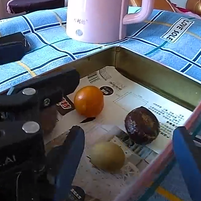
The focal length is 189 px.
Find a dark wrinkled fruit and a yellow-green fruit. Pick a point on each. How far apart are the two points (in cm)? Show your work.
Dark wrinkled fruit: at (142, 125), depth ≈ 17.3 cm
Yellow-green fruit: at (107, 155), depth ≈ 15.1 cm
Offset in the image plane ≈ 3.8 cm
Depth offset = 17.3 - 15.1 = 2.2 cm
Distance = √(offset in the image plane² + depth offset²) = √(3.8² + 2.2²) = 4.4 cm
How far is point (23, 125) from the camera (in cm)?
6.1
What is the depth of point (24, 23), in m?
0.377
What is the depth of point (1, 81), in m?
0.233
